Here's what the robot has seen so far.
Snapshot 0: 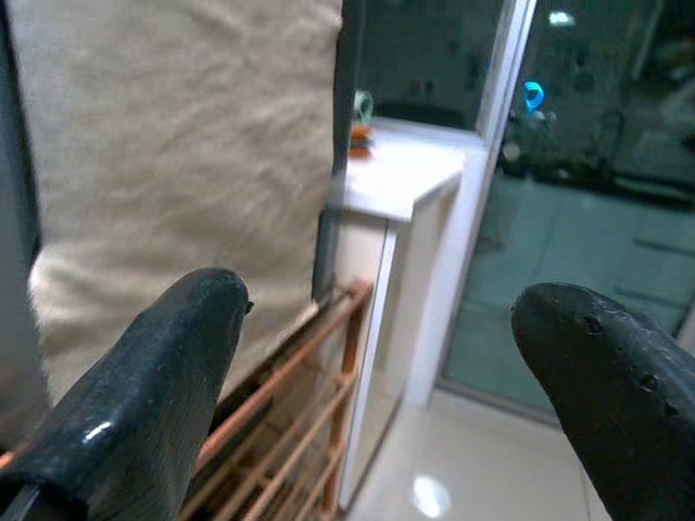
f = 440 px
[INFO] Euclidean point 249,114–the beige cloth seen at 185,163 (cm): 7.6
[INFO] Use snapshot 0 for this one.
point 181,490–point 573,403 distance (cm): 7.1
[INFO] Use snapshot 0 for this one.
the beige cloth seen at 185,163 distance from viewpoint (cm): 29.9
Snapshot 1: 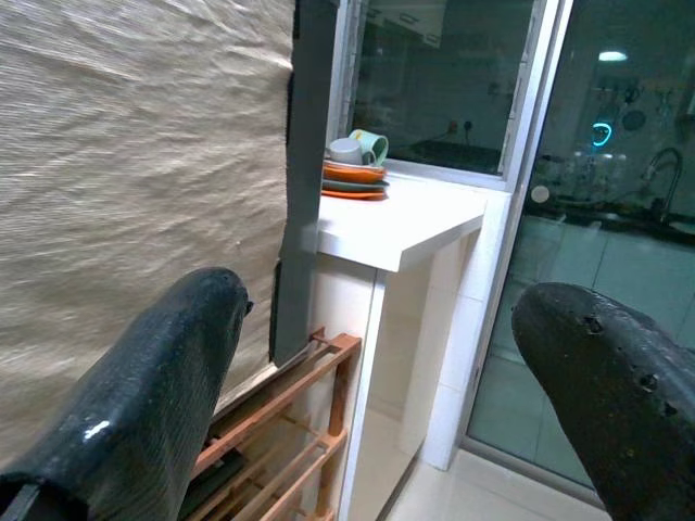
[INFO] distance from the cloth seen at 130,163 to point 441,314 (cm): 77.0
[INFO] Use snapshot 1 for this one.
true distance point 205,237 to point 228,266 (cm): 4.2
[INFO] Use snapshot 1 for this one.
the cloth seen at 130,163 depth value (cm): 30.1
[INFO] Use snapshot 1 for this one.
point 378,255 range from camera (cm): 62.5
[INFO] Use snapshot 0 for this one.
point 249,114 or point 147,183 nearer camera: point 147,183
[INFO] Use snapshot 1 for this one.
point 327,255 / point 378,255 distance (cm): 8.9
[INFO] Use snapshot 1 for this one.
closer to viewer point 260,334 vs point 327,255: point 260,334
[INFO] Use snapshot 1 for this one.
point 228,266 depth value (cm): 40.1
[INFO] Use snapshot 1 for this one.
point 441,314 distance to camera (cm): 95.2
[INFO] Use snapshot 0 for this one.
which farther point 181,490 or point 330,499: point 330,499
